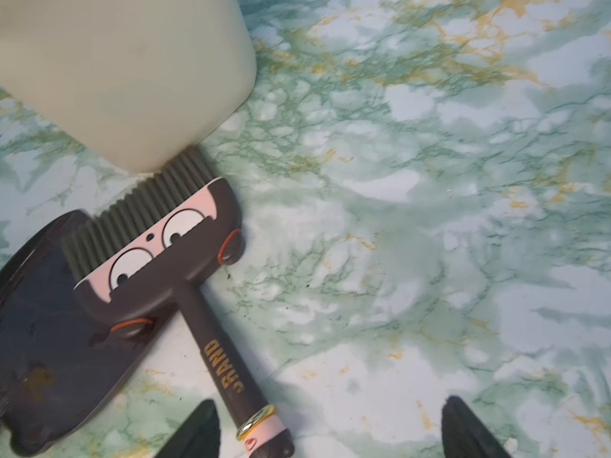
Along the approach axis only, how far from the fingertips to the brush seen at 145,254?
Estimated 18.6cm.
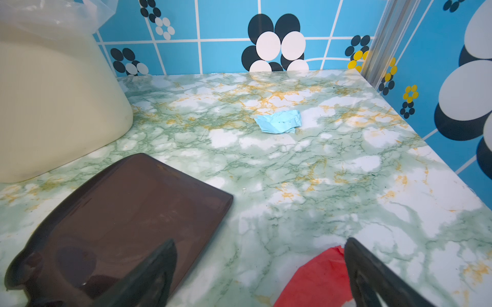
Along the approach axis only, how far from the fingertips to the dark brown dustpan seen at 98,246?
Estimated 4.8cm.
